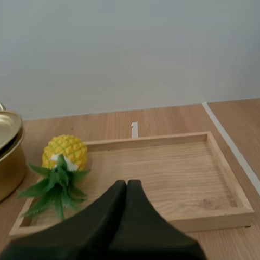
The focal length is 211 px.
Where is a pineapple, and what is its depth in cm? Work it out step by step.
Position in the image: (65, 153)
Opposite edges: (43, 150), (86, 153)
Size in pixels = sqrt((86 - 43)^2 + (153 - 150)^2) = 43 px
True size ≈ 5.6 cm
Depth = focal length * true size / size in pixels = 211 * 5.6 / 43 = 27.5 cm
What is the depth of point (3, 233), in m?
0.246
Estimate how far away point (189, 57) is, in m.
0.431
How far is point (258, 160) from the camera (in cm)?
31.7
